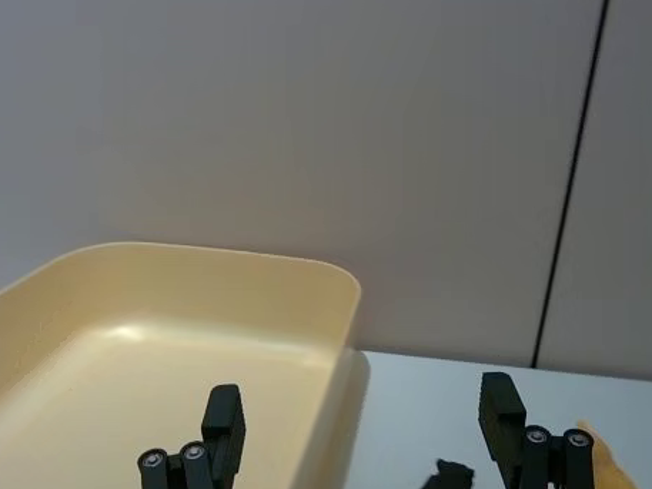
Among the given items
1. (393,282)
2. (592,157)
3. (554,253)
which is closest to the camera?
(592,157)

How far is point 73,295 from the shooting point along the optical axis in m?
0.468

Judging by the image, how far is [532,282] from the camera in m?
0.441

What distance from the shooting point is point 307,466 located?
27.9 cm

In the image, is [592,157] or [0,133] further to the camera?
[0,133]

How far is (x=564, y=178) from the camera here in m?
0.404

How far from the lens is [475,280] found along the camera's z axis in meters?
0.449

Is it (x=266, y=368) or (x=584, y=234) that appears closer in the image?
(x=584, y=234)

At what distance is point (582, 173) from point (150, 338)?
0.376 meters

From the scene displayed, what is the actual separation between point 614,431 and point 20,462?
415 millimetres

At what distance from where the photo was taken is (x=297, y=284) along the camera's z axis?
1.516ft

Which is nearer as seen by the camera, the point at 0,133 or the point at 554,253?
the point at 554,253

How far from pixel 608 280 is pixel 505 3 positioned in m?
0.221

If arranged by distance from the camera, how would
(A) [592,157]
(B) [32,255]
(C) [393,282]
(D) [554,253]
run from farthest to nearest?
1. (B) [32,255]
2. (C) [393,282]
3. (D) [554,253]
4. (A) [592,157]

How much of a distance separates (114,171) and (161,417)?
20.2cm

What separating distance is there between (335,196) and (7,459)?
290 mm

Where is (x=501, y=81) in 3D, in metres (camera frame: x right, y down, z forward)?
(0.121, -0.112, 0.385)

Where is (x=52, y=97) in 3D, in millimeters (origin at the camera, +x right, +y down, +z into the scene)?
(-214, -115, 453)

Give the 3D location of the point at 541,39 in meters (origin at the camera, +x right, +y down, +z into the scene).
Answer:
(0.143, -0.136, 0.370)

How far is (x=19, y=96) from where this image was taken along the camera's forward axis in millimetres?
459

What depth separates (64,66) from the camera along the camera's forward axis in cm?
44.1

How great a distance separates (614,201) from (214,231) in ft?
1.029

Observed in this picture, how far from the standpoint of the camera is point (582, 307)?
1.444 feet
